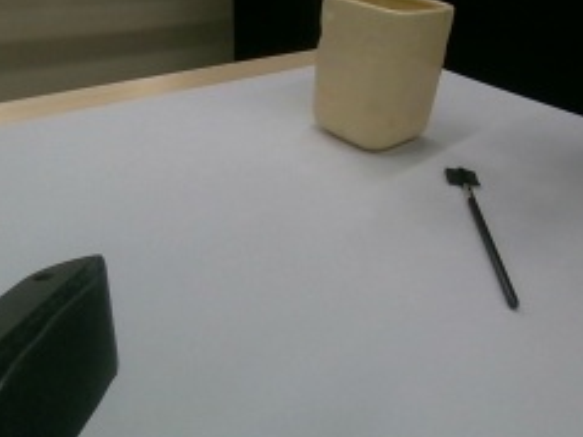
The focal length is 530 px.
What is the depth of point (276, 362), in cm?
23.7
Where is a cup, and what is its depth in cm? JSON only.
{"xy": [386, 25], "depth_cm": 37.1}
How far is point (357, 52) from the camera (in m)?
0.39
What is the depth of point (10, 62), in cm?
138.0
